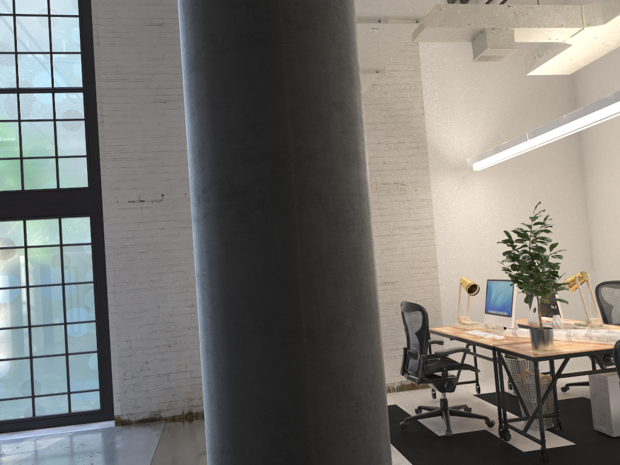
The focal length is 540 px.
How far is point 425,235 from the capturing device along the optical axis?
617cm

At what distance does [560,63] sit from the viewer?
4.76 meters

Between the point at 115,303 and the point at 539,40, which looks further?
the point at 115,303

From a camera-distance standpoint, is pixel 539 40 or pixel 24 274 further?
pixel 24 274

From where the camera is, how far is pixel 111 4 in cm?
572

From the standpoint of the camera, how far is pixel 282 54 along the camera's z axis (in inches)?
53.4

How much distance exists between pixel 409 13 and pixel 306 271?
260 cm

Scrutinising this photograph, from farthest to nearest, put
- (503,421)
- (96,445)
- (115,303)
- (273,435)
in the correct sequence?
1. (115,303)
2. (96,445)
3. (503,421)
4. (273,435)

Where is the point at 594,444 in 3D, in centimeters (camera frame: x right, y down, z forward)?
(210, 151, 397)

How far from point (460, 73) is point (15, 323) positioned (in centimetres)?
571

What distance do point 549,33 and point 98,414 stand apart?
18.2 feet

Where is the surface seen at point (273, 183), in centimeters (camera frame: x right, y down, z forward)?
(-9, -14, 134)

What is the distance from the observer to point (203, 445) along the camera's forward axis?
4.63 meters

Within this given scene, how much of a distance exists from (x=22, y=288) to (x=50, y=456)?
190 cm

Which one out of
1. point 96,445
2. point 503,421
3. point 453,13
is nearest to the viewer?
point 453,13

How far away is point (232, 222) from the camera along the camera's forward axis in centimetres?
136

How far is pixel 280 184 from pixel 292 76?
0.28m

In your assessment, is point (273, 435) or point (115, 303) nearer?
point (273, 435)

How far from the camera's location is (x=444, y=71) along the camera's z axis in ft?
20.7

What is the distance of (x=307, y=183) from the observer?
135 centimetres

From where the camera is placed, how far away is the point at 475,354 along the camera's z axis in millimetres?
5027

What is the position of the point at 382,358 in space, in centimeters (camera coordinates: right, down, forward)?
(21, 33, 151)

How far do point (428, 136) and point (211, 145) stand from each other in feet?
17.1
